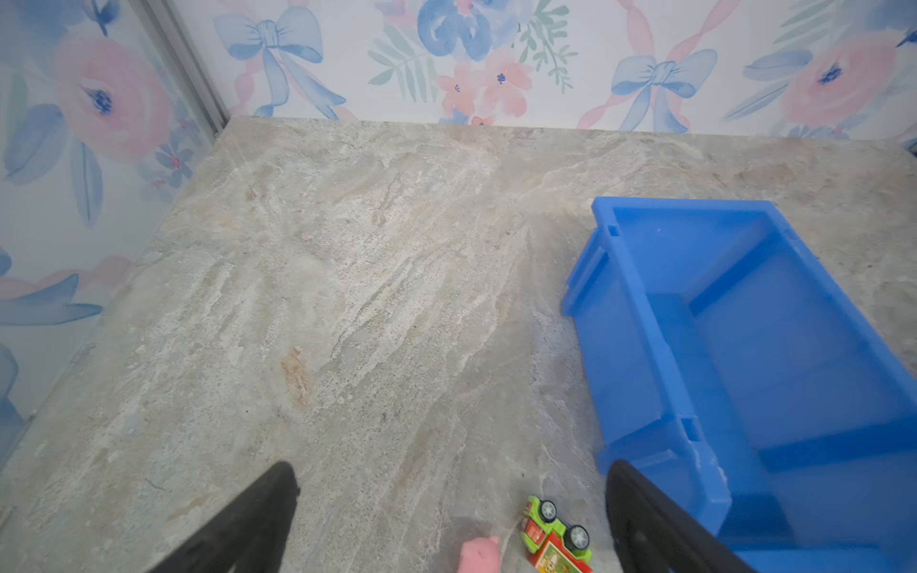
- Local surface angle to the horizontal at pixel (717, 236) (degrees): 85
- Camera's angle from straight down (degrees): 35
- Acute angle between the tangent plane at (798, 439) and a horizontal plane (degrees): 87
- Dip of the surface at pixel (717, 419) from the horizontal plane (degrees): 0
